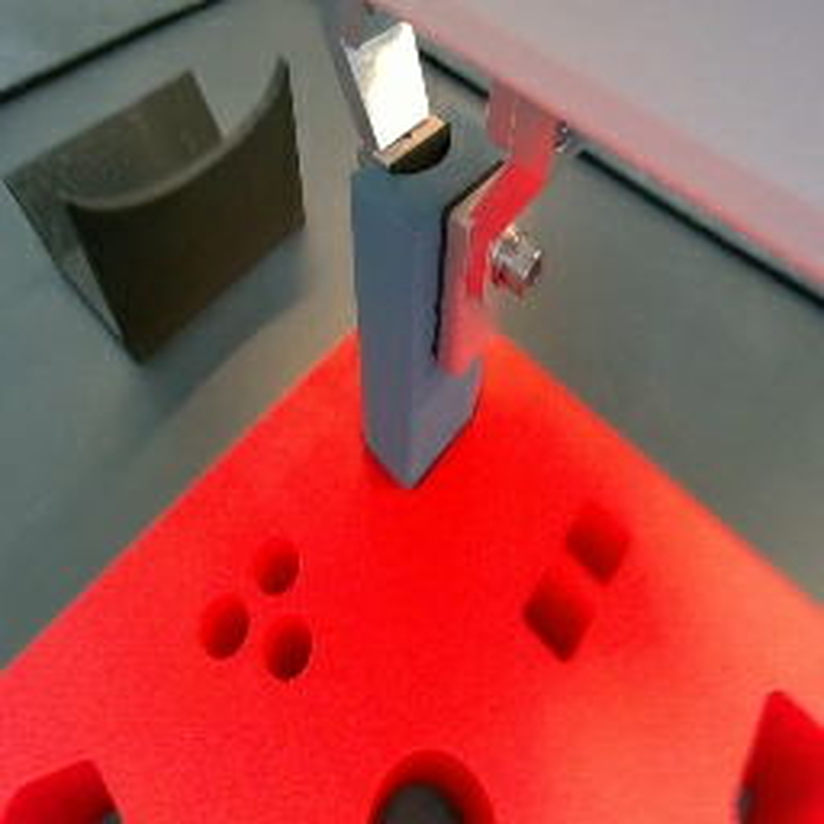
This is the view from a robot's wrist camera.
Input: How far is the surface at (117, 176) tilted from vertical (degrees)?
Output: 38
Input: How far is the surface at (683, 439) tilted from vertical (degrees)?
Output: 90
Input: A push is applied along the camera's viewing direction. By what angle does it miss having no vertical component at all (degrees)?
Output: 54
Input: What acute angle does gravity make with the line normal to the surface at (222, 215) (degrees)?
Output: 89
